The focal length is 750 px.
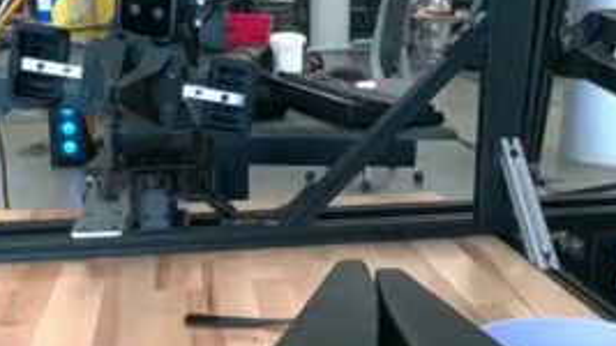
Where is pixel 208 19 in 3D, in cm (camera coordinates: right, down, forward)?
(-7.6, -11.8, 57.3)

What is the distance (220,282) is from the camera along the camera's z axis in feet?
1.66

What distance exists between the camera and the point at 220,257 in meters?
0.54

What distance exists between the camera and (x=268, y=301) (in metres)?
0.48

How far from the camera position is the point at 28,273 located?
1.683ft

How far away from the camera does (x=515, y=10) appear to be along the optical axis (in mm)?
666

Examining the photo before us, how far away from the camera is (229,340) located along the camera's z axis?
17.24 inches

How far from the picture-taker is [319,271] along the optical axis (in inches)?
20.44

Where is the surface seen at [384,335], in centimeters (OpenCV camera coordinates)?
(0.9, 1.9, 8.6)

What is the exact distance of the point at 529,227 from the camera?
573 mm

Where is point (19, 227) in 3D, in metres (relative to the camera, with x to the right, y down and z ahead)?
(-0.227, 0.043, 0.588)

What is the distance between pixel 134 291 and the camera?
1.605 ft
